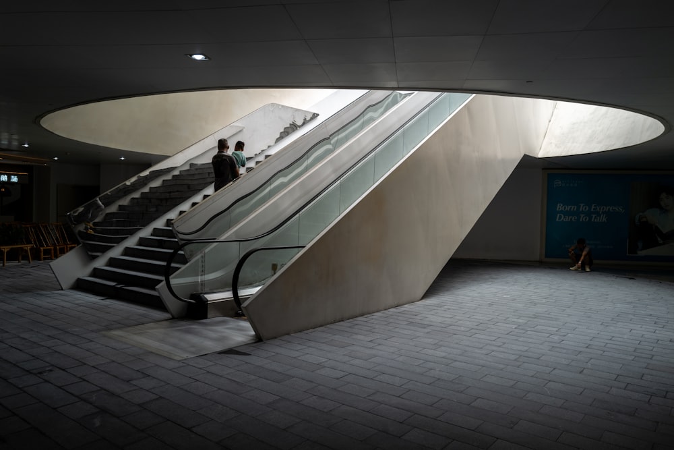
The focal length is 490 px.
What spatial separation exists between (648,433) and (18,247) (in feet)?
43.5

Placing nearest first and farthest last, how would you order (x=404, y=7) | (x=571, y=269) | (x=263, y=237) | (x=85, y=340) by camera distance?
(x=404, y=7)
(x=85, y=340)
(x=263, y=237)
(x=571, y=269)

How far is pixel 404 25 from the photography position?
3805 mm

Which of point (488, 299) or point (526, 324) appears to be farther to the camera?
point (488, 299)

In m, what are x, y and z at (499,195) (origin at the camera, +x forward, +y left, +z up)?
(15.12, -5.01, 0.91)

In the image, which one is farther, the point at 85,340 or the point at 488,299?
the point at 488,299

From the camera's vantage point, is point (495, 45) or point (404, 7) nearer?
point (404, 7)

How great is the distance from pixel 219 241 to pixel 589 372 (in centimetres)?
466

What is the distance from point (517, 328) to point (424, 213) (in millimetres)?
2516

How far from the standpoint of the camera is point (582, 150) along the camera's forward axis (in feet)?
37.7

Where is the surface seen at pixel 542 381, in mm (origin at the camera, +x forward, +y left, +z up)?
(4488, -1880, -1428)

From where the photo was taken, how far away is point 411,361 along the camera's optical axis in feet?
16.3

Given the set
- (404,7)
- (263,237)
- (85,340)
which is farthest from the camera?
(263,237)

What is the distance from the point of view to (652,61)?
4.35m

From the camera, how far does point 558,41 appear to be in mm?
3951

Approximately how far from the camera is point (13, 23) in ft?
13.0

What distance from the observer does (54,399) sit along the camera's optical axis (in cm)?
371

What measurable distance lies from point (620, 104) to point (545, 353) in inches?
126

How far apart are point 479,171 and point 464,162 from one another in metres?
0.64

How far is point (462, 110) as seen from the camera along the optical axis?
9195 millimetres

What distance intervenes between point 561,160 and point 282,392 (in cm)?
1150

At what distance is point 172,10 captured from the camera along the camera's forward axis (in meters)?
3.62

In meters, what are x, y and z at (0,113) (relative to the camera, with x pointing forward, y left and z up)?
(7.85, 5.38, 1.79)
